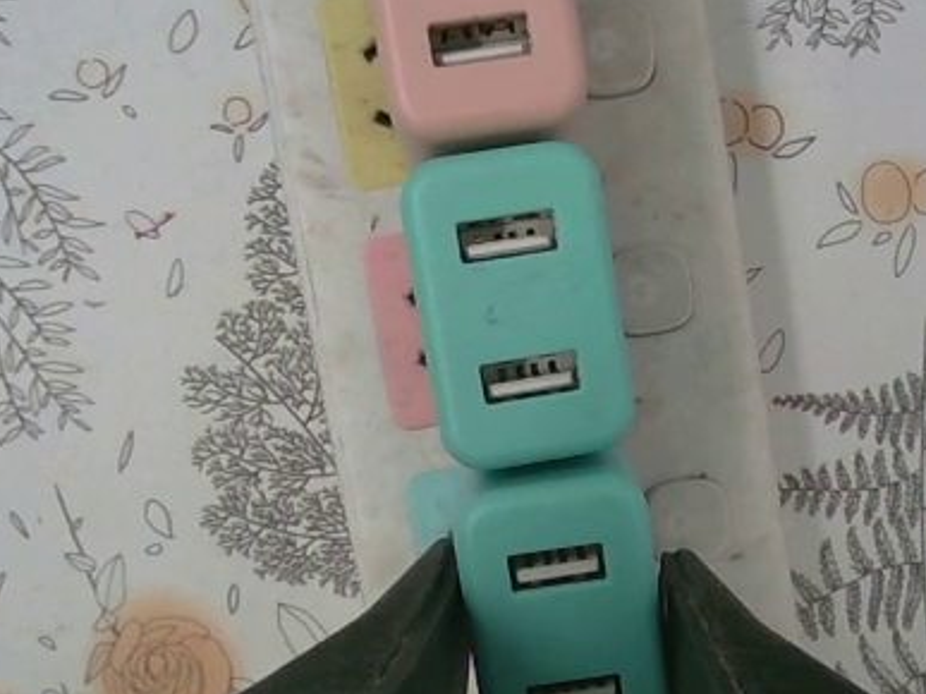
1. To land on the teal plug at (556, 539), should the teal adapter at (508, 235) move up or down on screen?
down
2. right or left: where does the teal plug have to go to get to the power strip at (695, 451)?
right
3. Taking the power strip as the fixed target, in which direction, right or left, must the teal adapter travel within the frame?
right
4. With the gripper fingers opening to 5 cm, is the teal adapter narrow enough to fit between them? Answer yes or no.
Yes
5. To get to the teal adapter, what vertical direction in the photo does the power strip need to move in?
up
